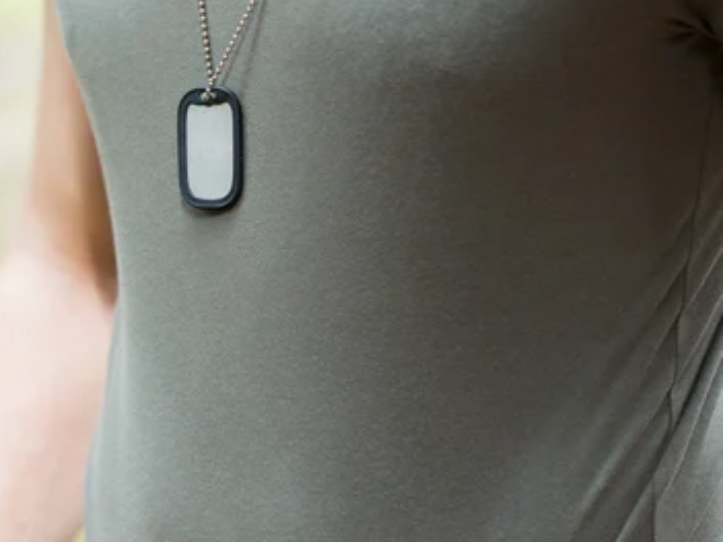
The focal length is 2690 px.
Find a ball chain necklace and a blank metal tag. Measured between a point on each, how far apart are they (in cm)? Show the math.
Ball chain necklace: pixel (215, 99), depth ≈ 115.0 cm
Blank metal tag: pixel (211, 149), depth ≈ 115.0 cm
Gap across the image ≈ 2.1 cm
Depth gap = 115.0 − 115.0 = 0.0 cm
Distance = √(gap across the image² + depth gap²) = √(2.1² + 0.0²) = 2.1 cm
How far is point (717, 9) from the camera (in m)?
1.047
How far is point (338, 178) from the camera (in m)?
1.106
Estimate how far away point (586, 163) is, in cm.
107.4
